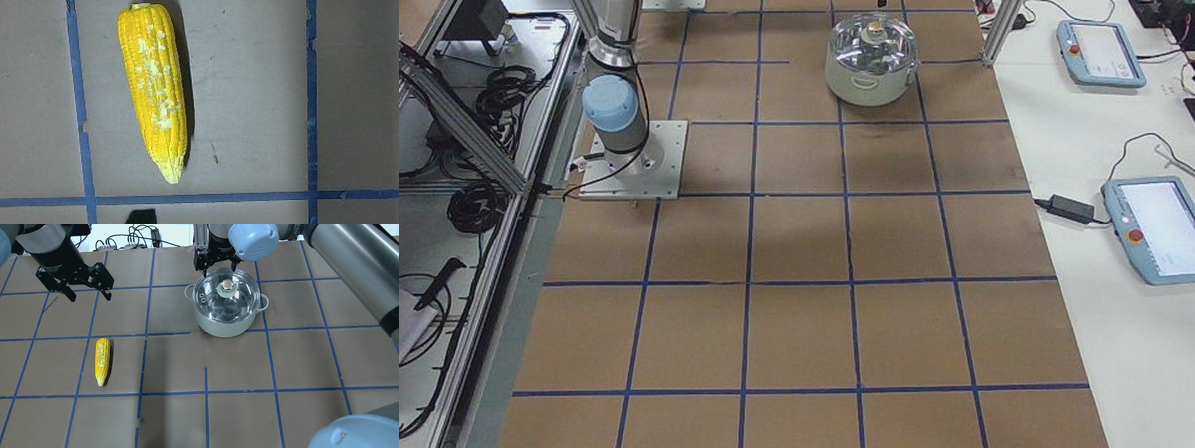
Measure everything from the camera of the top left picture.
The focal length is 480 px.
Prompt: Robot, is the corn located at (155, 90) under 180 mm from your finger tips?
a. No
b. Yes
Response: a

